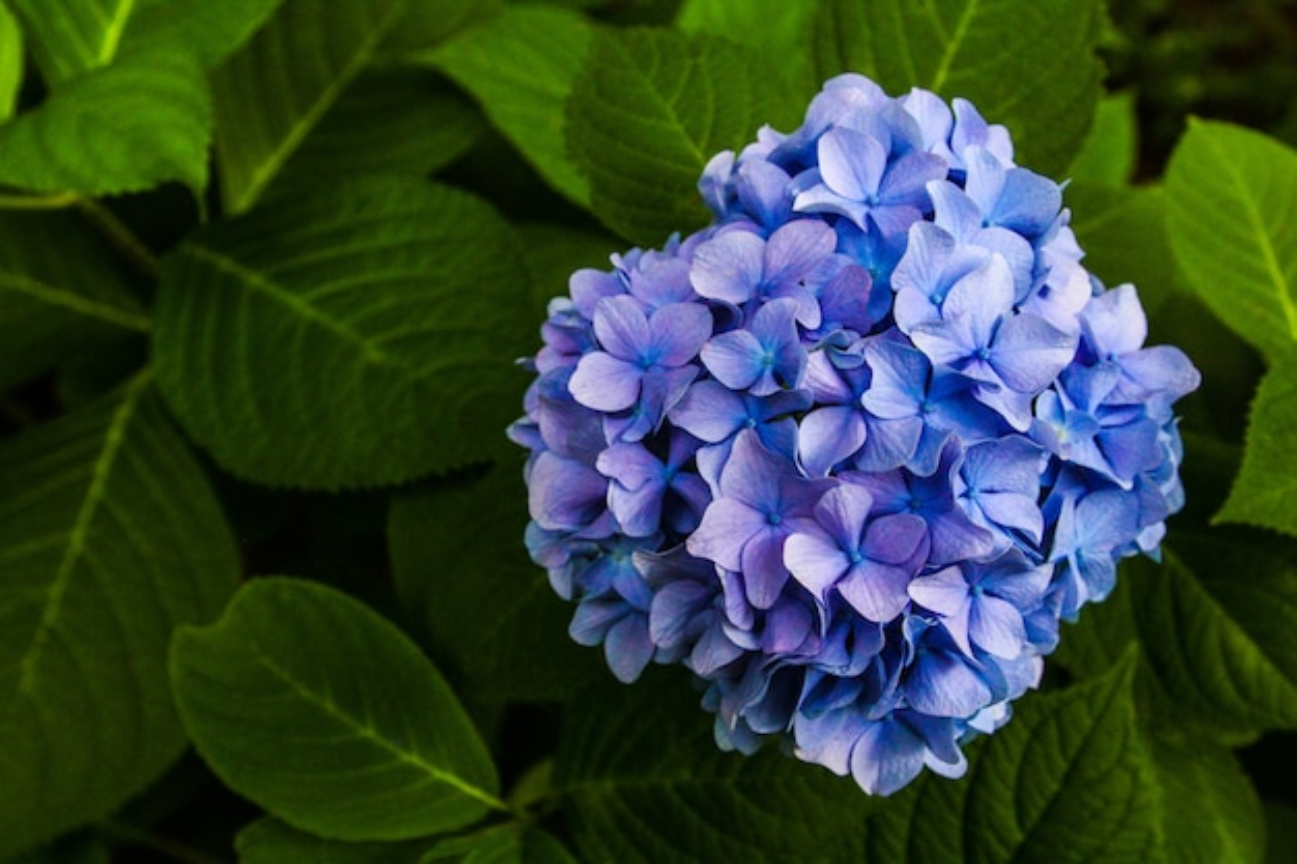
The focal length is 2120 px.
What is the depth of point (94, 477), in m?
0.56
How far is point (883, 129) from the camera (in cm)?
42.2
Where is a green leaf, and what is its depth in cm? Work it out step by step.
Position in the image: (344, 336)
Edges: (154, 361), (523, 303)
Size in pixels = √((523 − 154)² + (361 − 303)²) = 374 px
Physical size ≈ 9.4 cm
Depth = focal length × physical size ÷ size in pixels = 2120 × 9.4 ÷ 374 = 53.3 cm
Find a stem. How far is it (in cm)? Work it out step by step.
Position in the image: (119, 235)
Edges: (77, 199), (156, 272)
Size in pixels = √((156 − 77)² + (272 − 199)²) = 108 px
Physical size ≈ 2.9 cm
Depth = focal length × physical size ÷ size in pixels = 2120 × 2.9 ÷ 108 = 56.9 cm
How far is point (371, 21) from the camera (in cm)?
58.2
